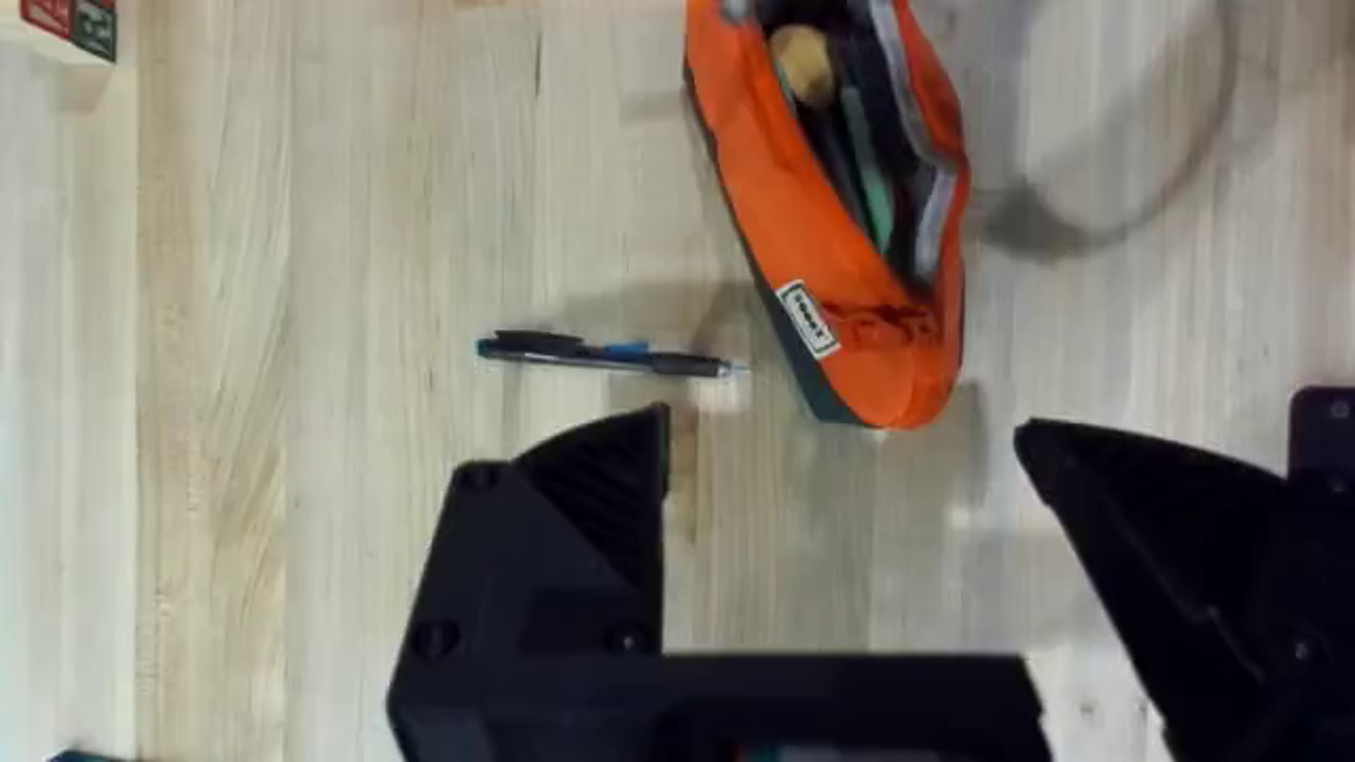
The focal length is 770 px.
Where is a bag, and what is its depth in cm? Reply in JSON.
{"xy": [835, 212], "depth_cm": 31.4}
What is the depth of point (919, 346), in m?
0.312
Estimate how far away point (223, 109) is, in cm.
42.6
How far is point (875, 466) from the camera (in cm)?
39.6
